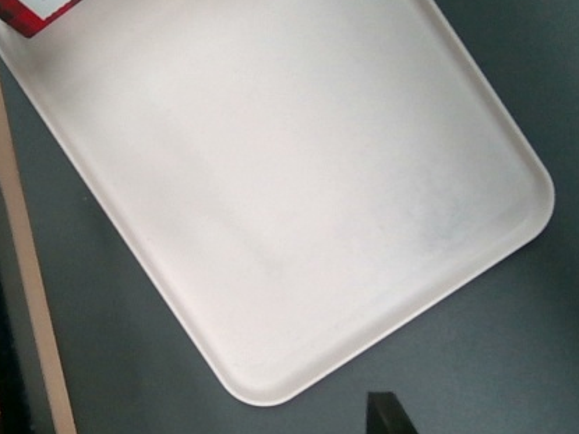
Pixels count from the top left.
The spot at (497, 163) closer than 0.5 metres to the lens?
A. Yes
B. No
A.
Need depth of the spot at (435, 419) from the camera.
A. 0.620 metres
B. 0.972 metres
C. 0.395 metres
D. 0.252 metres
C.
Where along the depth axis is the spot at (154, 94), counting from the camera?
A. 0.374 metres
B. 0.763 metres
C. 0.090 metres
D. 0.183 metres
A.
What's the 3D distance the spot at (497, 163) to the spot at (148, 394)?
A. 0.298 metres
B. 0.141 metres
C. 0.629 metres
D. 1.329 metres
A.
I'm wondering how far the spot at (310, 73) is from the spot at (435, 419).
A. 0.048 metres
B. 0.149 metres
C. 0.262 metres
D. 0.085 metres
C.
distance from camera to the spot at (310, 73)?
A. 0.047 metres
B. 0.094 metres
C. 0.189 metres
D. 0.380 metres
D.
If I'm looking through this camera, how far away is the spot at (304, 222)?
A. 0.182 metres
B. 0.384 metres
B.
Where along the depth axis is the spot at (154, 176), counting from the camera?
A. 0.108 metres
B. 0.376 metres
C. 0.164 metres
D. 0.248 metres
B.
